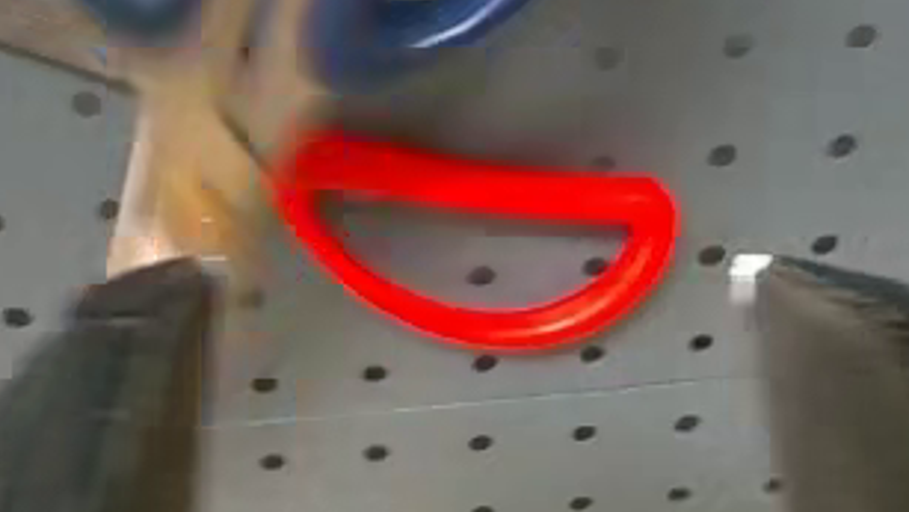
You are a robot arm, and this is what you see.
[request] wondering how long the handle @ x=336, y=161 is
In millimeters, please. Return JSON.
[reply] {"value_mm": 77}
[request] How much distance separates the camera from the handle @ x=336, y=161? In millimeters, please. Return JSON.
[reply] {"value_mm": 218}
